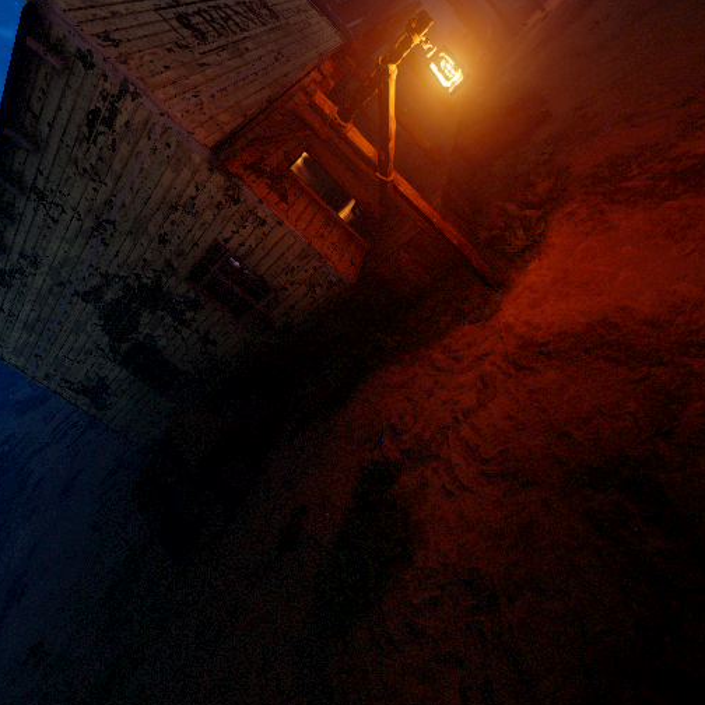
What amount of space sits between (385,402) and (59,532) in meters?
17.8

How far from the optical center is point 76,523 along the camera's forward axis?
17.4 m

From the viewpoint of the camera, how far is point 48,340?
11553 millimetres

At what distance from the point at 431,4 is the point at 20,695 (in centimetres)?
3850

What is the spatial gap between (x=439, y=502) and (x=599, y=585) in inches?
66.0

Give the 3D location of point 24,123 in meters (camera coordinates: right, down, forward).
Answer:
(-5.63, -3.93, 7.49)

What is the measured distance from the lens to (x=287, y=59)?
10545 mm

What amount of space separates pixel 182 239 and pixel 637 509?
26.3 feet

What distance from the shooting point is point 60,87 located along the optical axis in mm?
6887

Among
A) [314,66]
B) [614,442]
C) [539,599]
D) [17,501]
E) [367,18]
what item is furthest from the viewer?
[17,501]

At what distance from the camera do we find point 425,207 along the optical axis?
220 inches

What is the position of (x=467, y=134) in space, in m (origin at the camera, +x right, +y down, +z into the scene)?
(2.51, -4.74, 9.53)

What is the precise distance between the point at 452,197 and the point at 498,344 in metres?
3.97

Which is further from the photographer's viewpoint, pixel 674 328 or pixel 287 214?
pixel 287 214

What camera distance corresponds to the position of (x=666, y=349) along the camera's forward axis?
3.53 metres

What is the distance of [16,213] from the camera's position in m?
8.89

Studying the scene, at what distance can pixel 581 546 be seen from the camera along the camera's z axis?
3.10 metres

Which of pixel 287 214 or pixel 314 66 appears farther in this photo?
pixel 287 214

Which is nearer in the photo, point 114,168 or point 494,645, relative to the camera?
point 494,645

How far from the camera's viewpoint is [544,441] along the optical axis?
12.7 ft

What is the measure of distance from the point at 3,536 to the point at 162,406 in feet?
58.2

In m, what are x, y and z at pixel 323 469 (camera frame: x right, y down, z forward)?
(-0.42, 1.71, 6.68)

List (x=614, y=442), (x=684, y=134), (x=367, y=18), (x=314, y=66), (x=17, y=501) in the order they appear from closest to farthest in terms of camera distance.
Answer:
(x=614, y=442), (x=684, y=134), (x=314, y=66), (x=367, y=18), (x=17, y=501)
